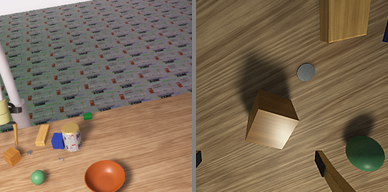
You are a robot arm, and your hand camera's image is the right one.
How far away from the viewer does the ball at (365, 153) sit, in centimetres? I'd estimate 21.9 centimetres.
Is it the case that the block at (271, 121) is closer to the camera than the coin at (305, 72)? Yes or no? Yes.
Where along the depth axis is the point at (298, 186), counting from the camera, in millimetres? Looks like 315 millimetres.
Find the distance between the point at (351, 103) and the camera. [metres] It's roughly 0.224 metres from the lens.
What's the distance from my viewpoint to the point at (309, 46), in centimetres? Depth: 16.7 centimetres.
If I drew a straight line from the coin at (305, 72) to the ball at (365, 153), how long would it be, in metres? Somewhere around 0.158 metres.
